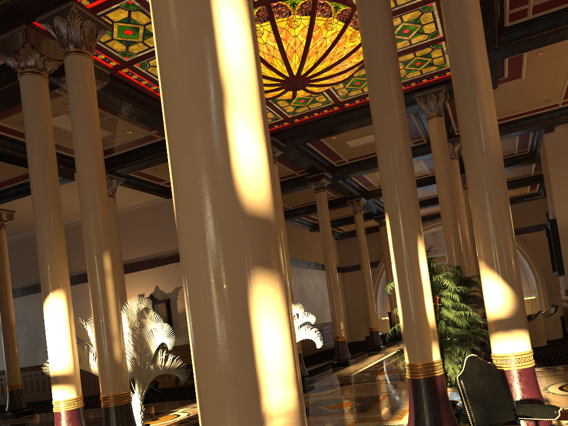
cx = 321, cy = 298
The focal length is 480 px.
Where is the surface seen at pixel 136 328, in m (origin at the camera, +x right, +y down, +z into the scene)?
(-2.61, 0.42, 6.80)

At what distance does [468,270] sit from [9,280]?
12917 millimetres

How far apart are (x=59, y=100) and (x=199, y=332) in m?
9.48

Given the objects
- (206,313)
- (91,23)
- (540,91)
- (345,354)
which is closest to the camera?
(206,313)

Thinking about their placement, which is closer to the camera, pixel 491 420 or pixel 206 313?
pixel 206 313

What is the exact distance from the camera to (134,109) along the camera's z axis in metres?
9.06

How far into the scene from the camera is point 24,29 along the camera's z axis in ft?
20.8

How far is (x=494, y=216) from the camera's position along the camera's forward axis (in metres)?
4.41

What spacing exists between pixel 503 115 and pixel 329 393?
8.86m

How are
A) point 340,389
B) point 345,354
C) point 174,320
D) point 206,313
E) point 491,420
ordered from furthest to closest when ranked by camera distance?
point 174,320 → point 345,354 → point 340,389 → point 491,420 → point 206,313

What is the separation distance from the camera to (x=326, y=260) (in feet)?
48.0

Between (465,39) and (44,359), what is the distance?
1829 cm

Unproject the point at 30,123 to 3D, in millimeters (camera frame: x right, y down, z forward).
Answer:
(-3957, -2353, 6485)

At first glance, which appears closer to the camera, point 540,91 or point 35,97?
point 35,97

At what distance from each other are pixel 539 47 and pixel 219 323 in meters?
9.84

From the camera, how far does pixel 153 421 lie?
9.25 metres

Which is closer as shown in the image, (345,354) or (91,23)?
(91,23)

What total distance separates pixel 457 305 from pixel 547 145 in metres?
10.8

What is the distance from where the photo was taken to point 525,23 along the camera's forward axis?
8.54 meters

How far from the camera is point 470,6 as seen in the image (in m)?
4.50

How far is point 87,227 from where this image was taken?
613 cm

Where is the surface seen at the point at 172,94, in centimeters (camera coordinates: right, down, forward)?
(-48, -65, 153)

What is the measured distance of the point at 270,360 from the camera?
1.49 metres
